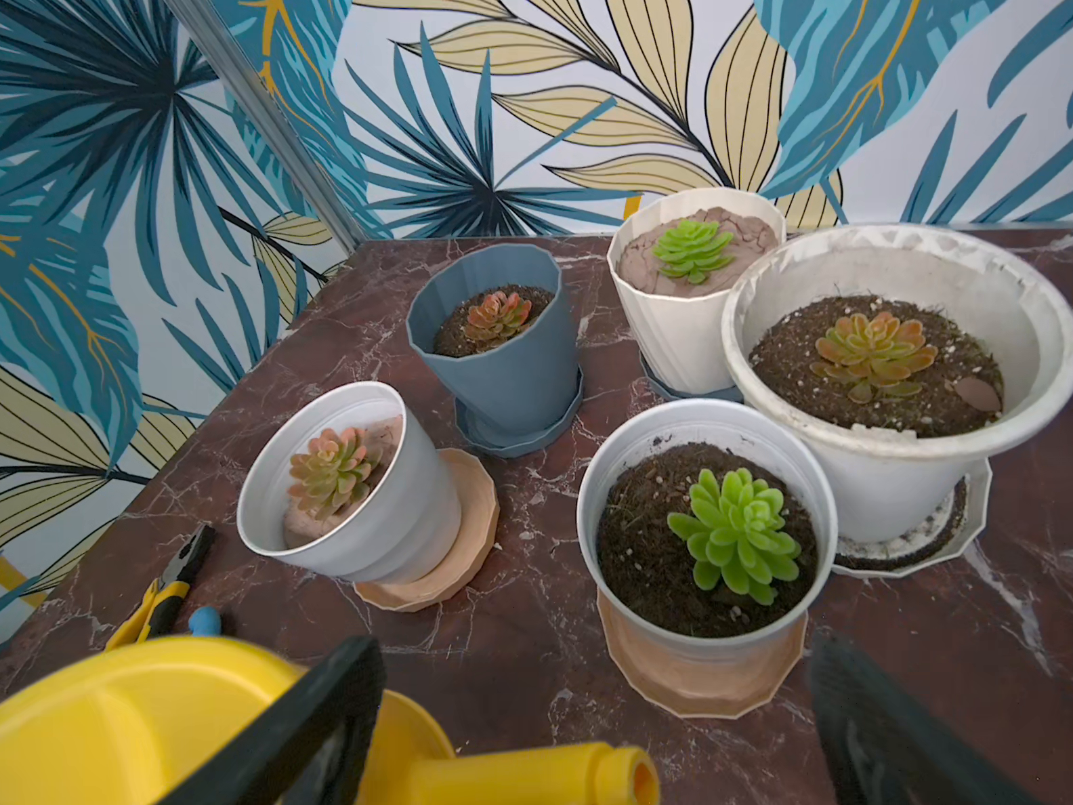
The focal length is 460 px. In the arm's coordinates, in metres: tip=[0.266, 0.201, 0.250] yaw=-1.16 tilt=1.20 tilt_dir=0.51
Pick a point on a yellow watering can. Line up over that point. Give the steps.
Yellow watering can: at (173, 724)
Going straight down, the gripper lands at: (690, 772)
Gap right in the picture ~ -0.102 m
Gap up in the picture ~ -0.009 m, after correcting for the viewing angle (in raw pixels, the point is above the landing spot)
Picture right, in the arm's axes = (cos(yaw), sin(yaw)) = (cos(-1.16), sin(-1.16)) = (0.399, -0.917)
Picture up, in the arm's axes = (-sin(yaw), cos(yaw)) = (0.917, 0.399)
Move = gap right * picture right + gap up * picture up = -0.102 * (0.399, -0.917) + (-0.009) * (0.917, 0.399) = (-0.049, 0.090) m
Goal = tip + move = (0.266, 0.201) + (-0.049, 0.090) = (0.217, 0.291) m
Length of the move = sqrt((-0.049)**2 + 0.090**2) = 0.102 m
Already lined up (within 0.02 m)? 0.102 >= 0.02, so no
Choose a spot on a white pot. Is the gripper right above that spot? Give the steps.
White pot: at (891, 472)
Going straight down, the gripper lands at: (690, 772)
Gap right in the picture ~ 0.121 m
Gap up in the picture ~ 0.101 m
Picture right, in the arm's axes = (cos(yaw), sin(yaw)) = (cos(-1.16), sin(-1.16)) = (0.399, -0.917)
Picture up, in the arm's axes = (-sin(yaw), cos(yaw)) = (0.917, 0.399)
Move = gap right * picture right + gap up * picture up = 0.121 * (0.399, -0.917) + 0.101 * (0.917, 0.399) = (0.141, -0.071) m
Goal = tip + move = (0.266, 0.201) + (0.141, -0.071) = (0.407, 0.130) m
Length of the move = sqrt(0.141**2 + (-0.071)**2) = 0.158 m
Lined up (within 0.02 m)? 0.158 >= 0.02, so no
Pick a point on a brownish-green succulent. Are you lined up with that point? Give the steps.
Brownish-green succulent: at (331, 472)
Going straight down, the gripper lands at: (690, 772)
Gap right in the picture ~ -0.217 m
Gap up in the picture ~ 0.147 m
Picture right, in the arm's axes = (cos(yaw), sin(yaw)) = (cos(-1.16), sin(-1.16)) = (0.399, -0.917)
Picture up, in the arm's axes = (-sin(yaw), cos(yaw)) = (0.917, 0.399)
Move = gap right * picture right + gap up * picture up = -0.217 * (0.399, -0.917) + 0.147 * (0.917, 0.399) = (0.048, 0.258) m
Goal = tip + move = (0.266, 0.201) + (0.048, 0.258) = (0.314, 0.459) m
Length of the move = sqrt(0.048**2 + 0.258**2) = 0.262 m
Lined up (within 0.02 m)? 0.262 >= 0.02, so no
